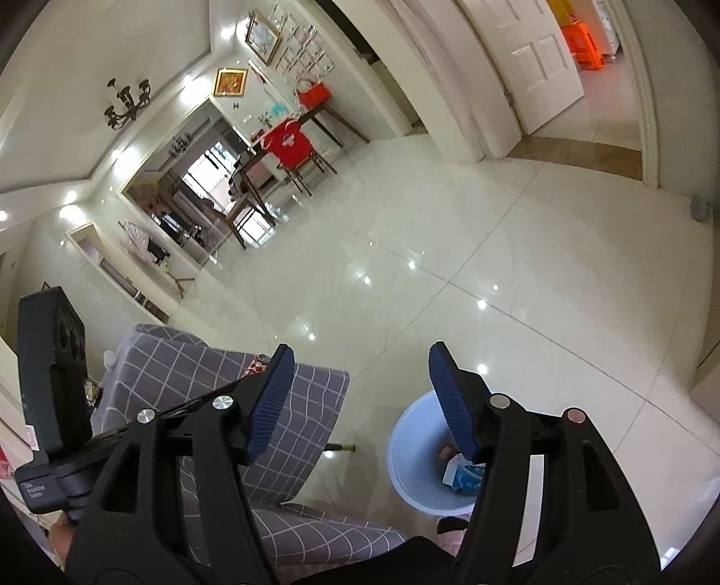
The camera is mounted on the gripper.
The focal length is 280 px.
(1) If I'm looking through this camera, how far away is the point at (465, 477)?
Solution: 0.5 m
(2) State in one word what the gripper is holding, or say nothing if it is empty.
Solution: Nothing
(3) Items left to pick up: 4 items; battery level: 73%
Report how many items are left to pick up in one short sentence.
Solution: There are 4 items left to pick up.
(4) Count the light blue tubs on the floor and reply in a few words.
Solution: One tub
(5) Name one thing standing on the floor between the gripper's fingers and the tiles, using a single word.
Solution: Bucket
